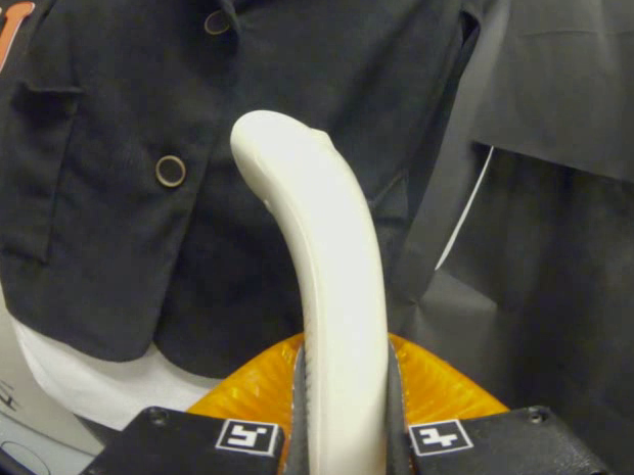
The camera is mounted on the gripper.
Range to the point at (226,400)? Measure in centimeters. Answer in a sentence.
The point at (226,400) is at a depth of 9.3 centimeters.
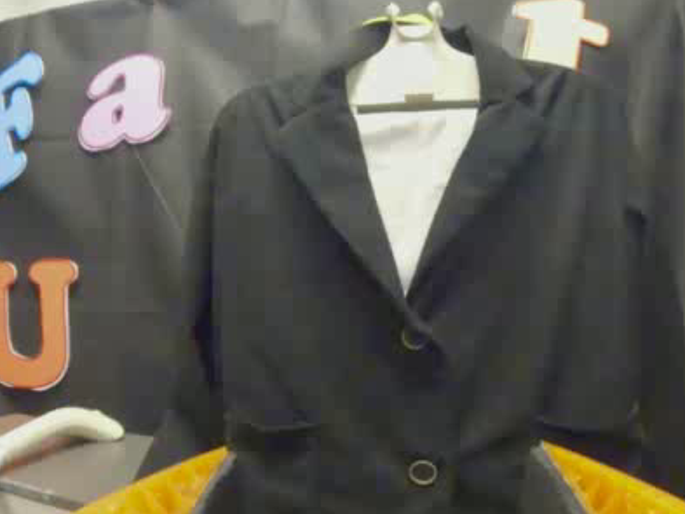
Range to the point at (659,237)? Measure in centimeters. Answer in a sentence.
The point at (659,237) is at a depth of 44.9 centimeters.
